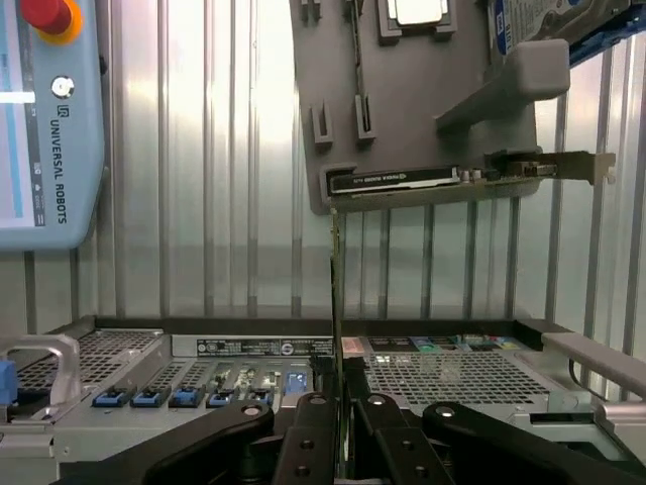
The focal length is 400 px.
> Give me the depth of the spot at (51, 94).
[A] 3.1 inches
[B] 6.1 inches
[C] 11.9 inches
[C]
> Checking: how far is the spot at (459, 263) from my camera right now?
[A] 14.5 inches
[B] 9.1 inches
[A]
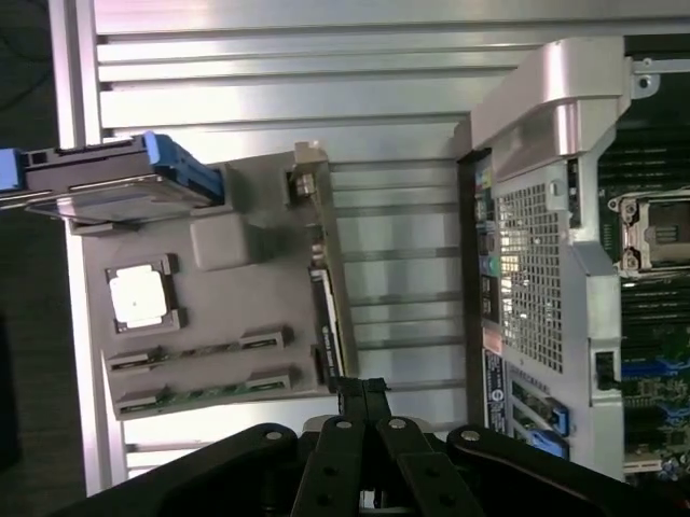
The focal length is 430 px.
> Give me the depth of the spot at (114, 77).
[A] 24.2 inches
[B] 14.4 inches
[B]
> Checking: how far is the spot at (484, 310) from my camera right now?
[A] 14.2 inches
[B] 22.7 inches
[A]
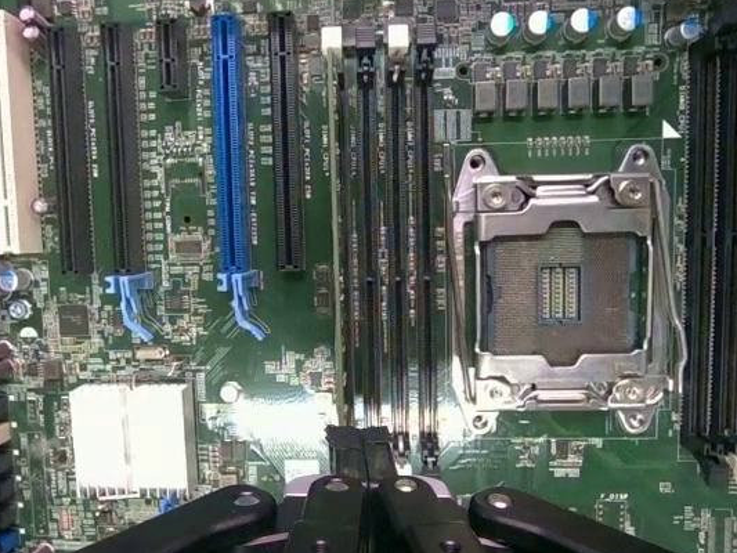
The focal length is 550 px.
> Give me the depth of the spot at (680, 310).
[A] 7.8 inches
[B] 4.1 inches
[A]
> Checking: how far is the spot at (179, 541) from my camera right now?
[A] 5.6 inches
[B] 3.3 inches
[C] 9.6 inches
[B]
